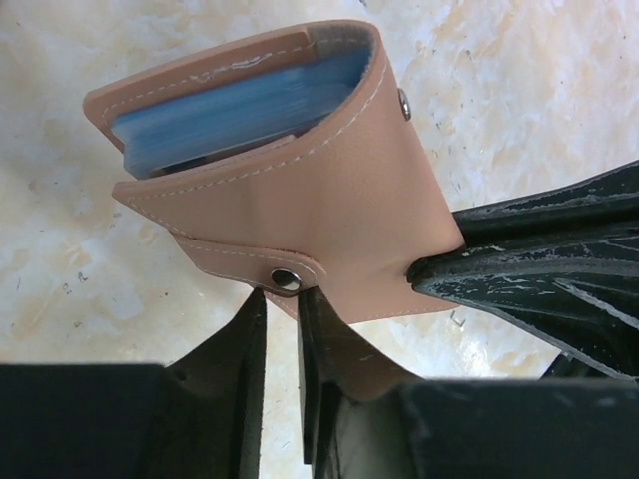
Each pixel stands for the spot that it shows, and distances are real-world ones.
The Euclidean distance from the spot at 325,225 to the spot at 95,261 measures 11 centimetres.
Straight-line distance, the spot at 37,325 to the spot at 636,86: 47 centimetres.
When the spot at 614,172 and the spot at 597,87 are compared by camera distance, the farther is the spot at 597,87.
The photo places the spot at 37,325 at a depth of 16 centimetres.
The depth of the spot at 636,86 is 39 centimetres.
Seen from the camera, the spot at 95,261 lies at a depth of 17 centimetres.
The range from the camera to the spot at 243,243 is 11 centimetres.
